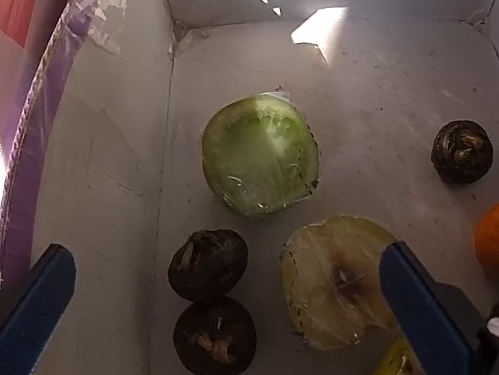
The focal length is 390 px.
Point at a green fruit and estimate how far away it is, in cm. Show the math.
Location: (259, 149)
Opposite edges: (232, 103), (284, 208)
Size in the image = √((284 - 232)² + (208 - 103)²) = 117 px
Physical size ≈ 6.0 cm
Depth = focal length · physical size / size in the image = 390 · 6.0 / 117 = 20.0 cm
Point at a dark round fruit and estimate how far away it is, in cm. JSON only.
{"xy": [214, 339], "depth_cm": 16.2}
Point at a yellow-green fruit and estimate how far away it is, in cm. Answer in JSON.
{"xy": [329, 262], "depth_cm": 16.4}
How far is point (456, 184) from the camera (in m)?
0.193
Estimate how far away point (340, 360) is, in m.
0.168
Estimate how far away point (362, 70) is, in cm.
24.3
